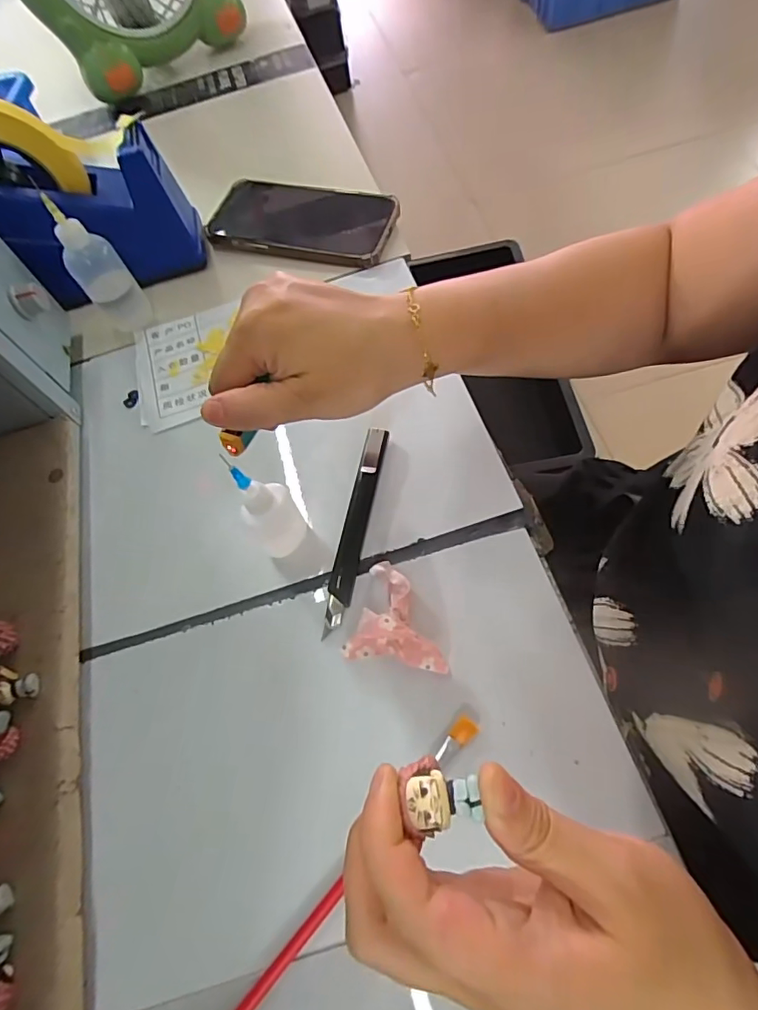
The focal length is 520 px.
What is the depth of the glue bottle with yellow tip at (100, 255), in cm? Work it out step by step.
Endpoints: (40, 194), (146, 327)
Physical span ≈ 13.1 cm
Apparent span = √((146 - 40)² + (327 - 194)²) = 170 px
Distance from the camera = focal length · physical span / apparent span = 520 · 13.1 / 170 = 40.1 cm
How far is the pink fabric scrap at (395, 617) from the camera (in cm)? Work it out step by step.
Endpoints: (374, 566), (448, 673)
Physical span ≈ 7.4 cm
Apparent span = √((448 - 374)² + (673 - 566)²) = 130 px
Distance from the camera = focal length · physical span / apparent span = 520 · 7.4 / 130 = 29.6 cm
